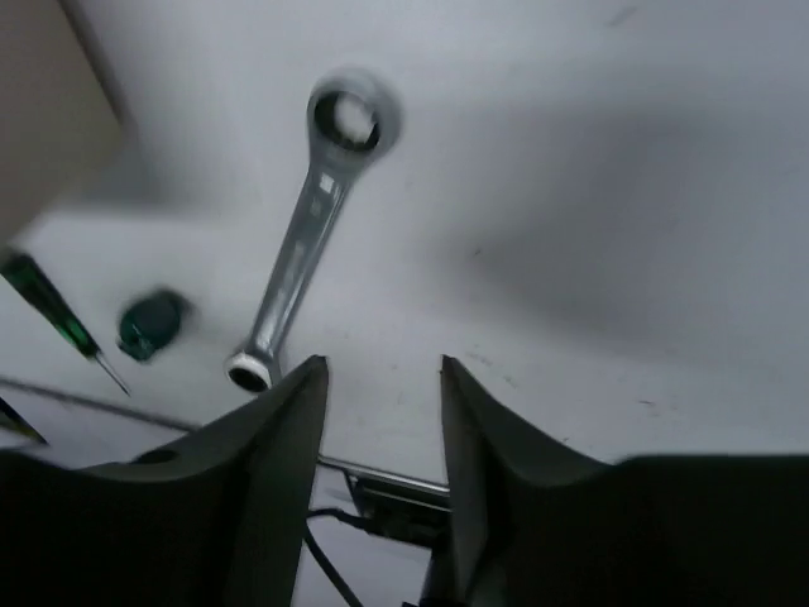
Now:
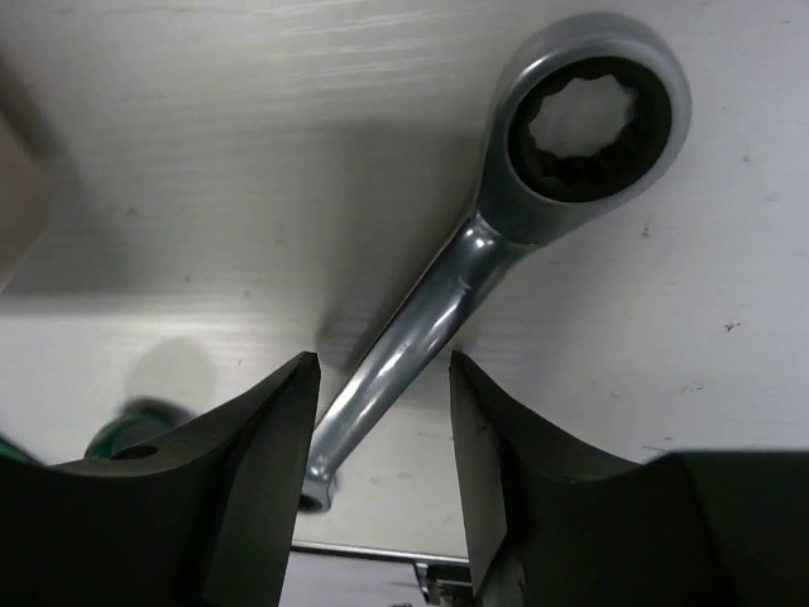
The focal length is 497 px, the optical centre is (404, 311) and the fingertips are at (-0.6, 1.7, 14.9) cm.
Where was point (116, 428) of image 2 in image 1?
[141, 302]
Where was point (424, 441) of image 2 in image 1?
[332, 339]
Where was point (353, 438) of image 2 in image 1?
[286, 324]
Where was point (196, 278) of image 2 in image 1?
[195, 200]
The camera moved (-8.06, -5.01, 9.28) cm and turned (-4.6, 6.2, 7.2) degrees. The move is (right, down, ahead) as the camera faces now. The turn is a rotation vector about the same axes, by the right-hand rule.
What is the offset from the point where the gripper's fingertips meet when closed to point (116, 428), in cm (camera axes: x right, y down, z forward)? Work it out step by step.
Match in image 1: (141, 302)
Lens distortion: small
Corrected for the turn = (141, 302) rotated by (4.6, -6.2, -7.2) degrees = (66, 299)
Disparity in y = 299 - 428 = -129 px
Pixels from centre = 299 - 311 = -12 px
Depth = (focal length * move down - pixels from centre * move ahead) / disparity = (497 * (-5.01) - (-12) * 9.28) / (-129) = (-2489.97 - (-111.36)) / (-129) = -2378.61 / (-129) = 18.4 cm
Right of the camera: about -10.8 cm
Down from the camera: about 4.4 cm
Offset = (right, down, depth) - fingertips = (-10.8, 4.4, 18.4) - (-0.6, 1.7, 14.9) = (-10.2, 2.7, 3.5) cm
Would the fingertips close on that exact spot? no
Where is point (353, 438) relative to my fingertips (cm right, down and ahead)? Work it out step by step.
Match in image 1: (286, 324)
Lens distortion: small
Corrected for the turn = (286, 324) rotated by (4.6, -6.2, -7.2) degrees = (228, 303)
Disparity in y = 303 - 438 = -135 px
Pixels from centre = 303 - 311 = -8 px
Depth = (focal length * move down - pixels from centre * move ahead) / disparity = (497 * (-5.01) - (-8) * 9.28) / (-135) = (-2489.97 - (-74.24)) / (-135) = -2415.73 / (-135) = 17.9 cm
Right of the camera = (x - centre x) * depth / focal length = (353 - 404) * 17.9 / 497 = -1.8 cm
Down from the camera = (y - centre y) * depth / focal length = (438 - 311) * 17.9 / 497 = 4.6 cm
Offset = (right, down, depth) - fingertips = (-1.8, 4.6, 17.9) - (-0.6, 1.7, 14.9) = (-1.2, 2.9, 3.0) cm
Would the fingertips close on that exact spot? no
